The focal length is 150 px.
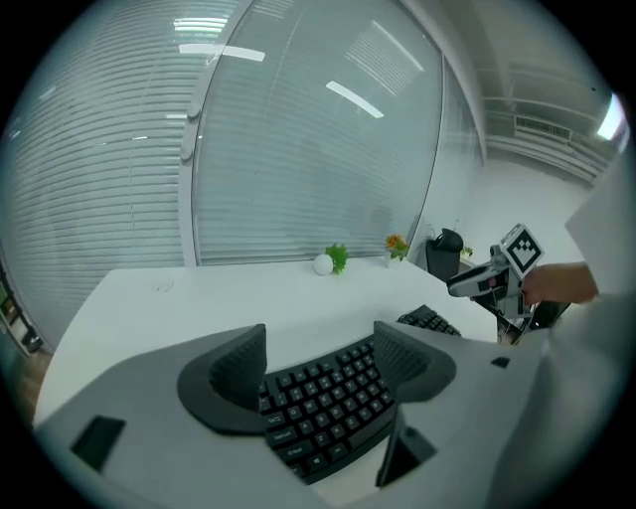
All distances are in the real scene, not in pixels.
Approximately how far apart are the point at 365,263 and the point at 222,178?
23.69 inches

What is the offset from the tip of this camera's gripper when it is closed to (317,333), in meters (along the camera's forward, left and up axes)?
(0.162, 0.011, -0.106)

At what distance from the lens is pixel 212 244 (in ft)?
1.168

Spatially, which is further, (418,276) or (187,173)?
(418,276)

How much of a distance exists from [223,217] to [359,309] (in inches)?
16.95

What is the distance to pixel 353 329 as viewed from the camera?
301 mm

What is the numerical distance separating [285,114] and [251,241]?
369mm

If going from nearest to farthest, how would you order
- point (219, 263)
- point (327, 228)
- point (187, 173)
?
1. point (187, 173)
2. point (219, 263)
3. point (327, 228)

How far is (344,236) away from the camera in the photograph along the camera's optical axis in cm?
59.4

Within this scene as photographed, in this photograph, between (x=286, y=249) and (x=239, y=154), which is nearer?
(x=239, y=154)

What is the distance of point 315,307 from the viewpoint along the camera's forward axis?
340 millimetres

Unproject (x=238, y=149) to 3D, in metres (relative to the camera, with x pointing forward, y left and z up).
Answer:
(0.307, 0.201, 0.259)

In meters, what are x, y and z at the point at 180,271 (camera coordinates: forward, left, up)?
(0.306, 0.360, -0.051)

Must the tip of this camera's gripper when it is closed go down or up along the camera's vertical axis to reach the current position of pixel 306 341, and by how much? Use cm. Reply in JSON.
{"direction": "down", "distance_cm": 10.9}

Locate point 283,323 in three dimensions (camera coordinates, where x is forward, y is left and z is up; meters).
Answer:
(0.274, 0.070, -0.140)

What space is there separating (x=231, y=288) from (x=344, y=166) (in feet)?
1.655

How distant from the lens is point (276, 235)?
0.445m

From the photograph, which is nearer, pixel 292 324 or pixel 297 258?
pixel 292 324

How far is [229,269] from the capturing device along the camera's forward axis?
38.0 centimetres

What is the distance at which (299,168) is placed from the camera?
40.3 cm

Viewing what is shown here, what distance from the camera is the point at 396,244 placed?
621mm

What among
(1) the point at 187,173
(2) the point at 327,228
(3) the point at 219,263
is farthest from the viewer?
(2) the point at 327,228

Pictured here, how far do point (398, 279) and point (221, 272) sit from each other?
0.630 m

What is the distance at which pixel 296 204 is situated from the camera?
44.1 cm

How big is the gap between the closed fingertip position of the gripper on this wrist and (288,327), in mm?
195

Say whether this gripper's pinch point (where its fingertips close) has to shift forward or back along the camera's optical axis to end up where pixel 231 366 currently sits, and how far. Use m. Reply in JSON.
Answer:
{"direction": "back", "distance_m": 0.060}

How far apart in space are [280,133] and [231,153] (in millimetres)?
142
